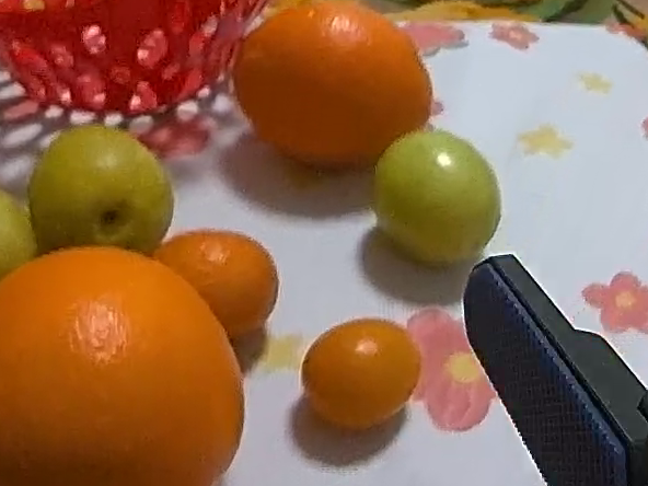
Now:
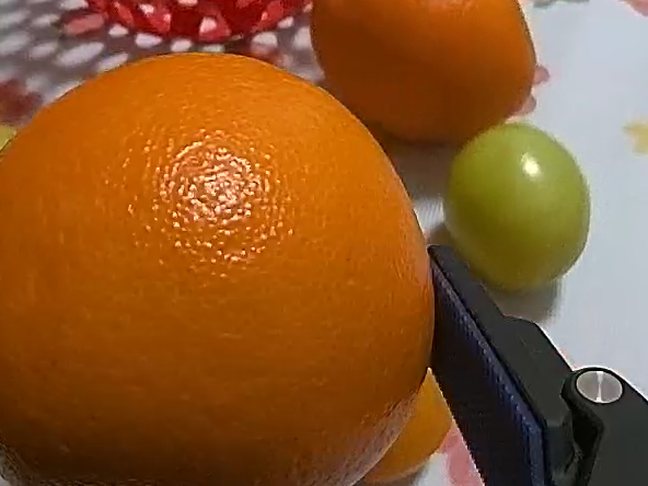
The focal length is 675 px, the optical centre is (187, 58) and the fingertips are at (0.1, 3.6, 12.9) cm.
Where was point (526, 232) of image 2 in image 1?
[449, 209]
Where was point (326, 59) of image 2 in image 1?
[251, 110]
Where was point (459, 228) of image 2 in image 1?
[389, 218]
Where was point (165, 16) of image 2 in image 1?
[98, 94]
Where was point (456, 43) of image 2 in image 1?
[363, 77]
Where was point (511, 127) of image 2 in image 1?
[420, 132]
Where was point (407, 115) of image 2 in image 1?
[327, 143]
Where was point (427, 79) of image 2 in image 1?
[342, 110]
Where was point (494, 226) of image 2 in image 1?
[420, 207]
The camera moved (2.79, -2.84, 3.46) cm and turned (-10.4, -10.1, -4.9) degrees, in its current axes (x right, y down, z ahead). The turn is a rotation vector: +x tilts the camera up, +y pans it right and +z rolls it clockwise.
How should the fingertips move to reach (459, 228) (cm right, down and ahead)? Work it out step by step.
In image 1: (389, 218)
Lens distortion: large, but it mostly cancels out here
With the camera's turn undone = (389, 218) rotated by (10.4, 10.1, 4.9) degrees = (509, 121)
Disparity in y = 121 - 228 = -107 px
Pixels from centre = 121 - 58 = 63 px
Depth = (focal length * move down - pixels from centre * move ahead) / disparity = (675 * (-2.84) - 63 * 3.46) / (-107) = (-1917 - 217.98) / (-107) = -2134.98 / (-107) = 20.0 cm
Right of the camera ~ 8.7 cm
Down from the camera ~ 5.5 cm
Offset = (right, down, depth) - fingertips = (8.7, 5.5, 20.0) - (0.1, 3.6, 12.9) = (8.6, 1.9, 7.1) cm
If I closed now, would that point be between the fingertips? no
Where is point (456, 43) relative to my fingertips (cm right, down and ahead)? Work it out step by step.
In image 1: (363, 77)
Lens distortion: large, but it mostly cancels out here
With the camera's turn undone = (363, 77) rotated by (10.4, 10.1, 4.9) degrees = (503, -28)
Disparity in y = -28 - 43 = -71 px
Pixels from centre = -28 - 58 = -86 px
Depth = (focal length * move down - pixels from centre * move ahead) / disparity = (675 * (-2.84) - (-86) * 3.46) / (-71) = (-1917 - (-297.56)) / (-71) = -1619.44 / (-71) = 22.8 cm
Right of the camera ~ 9.6 cm
Down from the camera ~ -0.5 cm
Offset = (right, down, depth) - fingertips = (9.6, -0.5, 22.8) - (0.1, 3.6, 12.9) = (9.5, -4.1, 9.9) cm
If I closed now, would that point be between the fingertips? no
